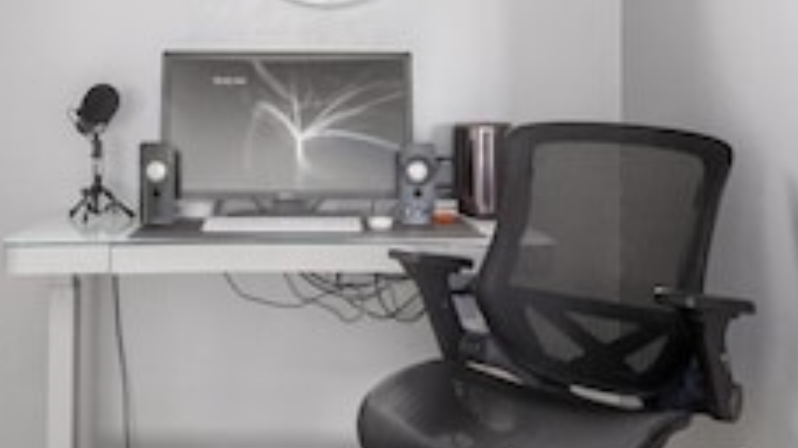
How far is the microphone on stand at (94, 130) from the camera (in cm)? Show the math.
Endpoints: (90, 85), (104, 221)
Actual size ≈ 35.6 cm
Size in pixels = √((104 − 90)² + (221 − 85)²) = 137 px
Focal length ≈ 1050 px
Distance from the camera = focal length × actual size / size in pixels = 1050 × 35.6 / 137 = 272.8 cm
